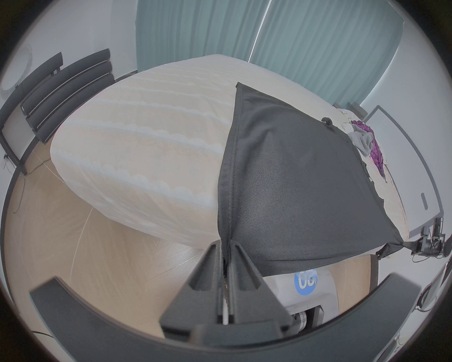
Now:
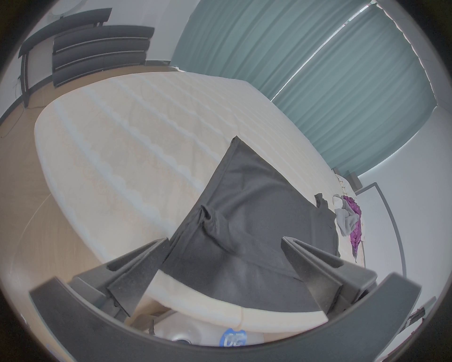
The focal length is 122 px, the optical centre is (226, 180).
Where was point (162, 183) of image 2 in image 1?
[197, 124]
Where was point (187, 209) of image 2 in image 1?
[225, 135]
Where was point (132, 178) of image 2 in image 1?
[171, 127]
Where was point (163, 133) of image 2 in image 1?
[178, 99]
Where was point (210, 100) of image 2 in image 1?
[198, 74]
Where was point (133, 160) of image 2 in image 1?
[165, 118]
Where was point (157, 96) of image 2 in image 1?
[155, 83]
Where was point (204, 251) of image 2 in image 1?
[253, 157]
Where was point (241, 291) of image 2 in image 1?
[299, 187]
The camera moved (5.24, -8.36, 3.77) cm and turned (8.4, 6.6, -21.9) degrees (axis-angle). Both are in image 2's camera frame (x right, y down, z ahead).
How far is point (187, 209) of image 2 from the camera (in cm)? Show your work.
Same point in image 1: (225, 135)
Lens distortion: small
With the camera's turn undone = (225, 135) rotated by (-8.4, -6.6, 21.9) degrees = (224, 154)
Shift in y = 154 - 209 = -55 px
Pixels from centre = 154 - 180 = -26 px
Depth = (focal length * move down - pixels from centre * move ahead) / shift = (122 * (-8.36) - (-26) * 3.77) / (-55) = (-1019.92 - (-98.02)) / (-55) = -921.9 / (-55) = 16.8 cm
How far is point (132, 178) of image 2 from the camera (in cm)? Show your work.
Same point in image 1: (171, 127)
Lens distortion: too large to triangulate
Estimated depth: about 13.7 cm
